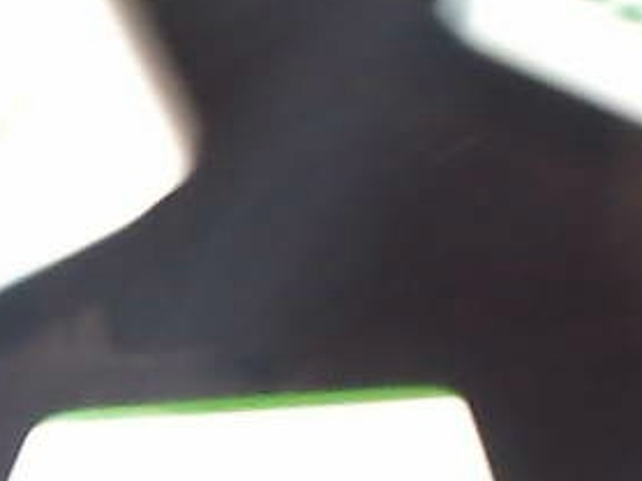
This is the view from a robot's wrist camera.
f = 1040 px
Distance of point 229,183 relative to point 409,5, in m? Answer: 0.037 metres
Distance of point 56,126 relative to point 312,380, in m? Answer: 0.062 metres
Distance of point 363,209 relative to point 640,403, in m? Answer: 0.060 metres
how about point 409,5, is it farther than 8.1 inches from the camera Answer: No
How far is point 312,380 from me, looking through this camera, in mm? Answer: 168 millimetres
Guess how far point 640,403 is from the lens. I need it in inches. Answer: 6.9 inches
